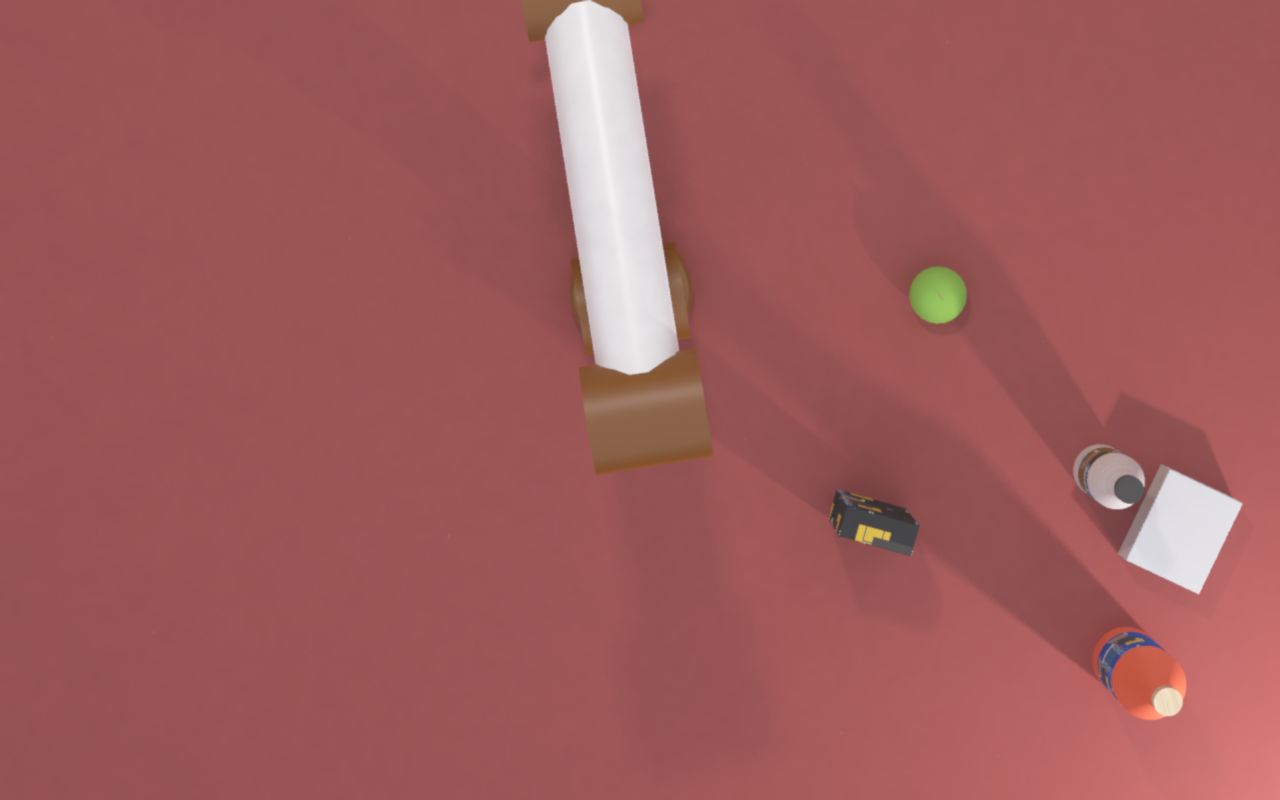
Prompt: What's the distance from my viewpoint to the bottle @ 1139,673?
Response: 3.54 metres.

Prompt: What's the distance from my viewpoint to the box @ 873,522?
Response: 3.56 metres.

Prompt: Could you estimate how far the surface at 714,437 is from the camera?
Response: 3.74 metres.

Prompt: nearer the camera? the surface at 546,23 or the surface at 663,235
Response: The surface at 546,23.

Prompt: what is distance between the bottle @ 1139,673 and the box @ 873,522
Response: 0.33 metres.

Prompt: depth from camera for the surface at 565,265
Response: 3.72 metres.

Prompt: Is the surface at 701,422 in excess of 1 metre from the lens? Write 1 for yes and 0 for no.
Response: 1

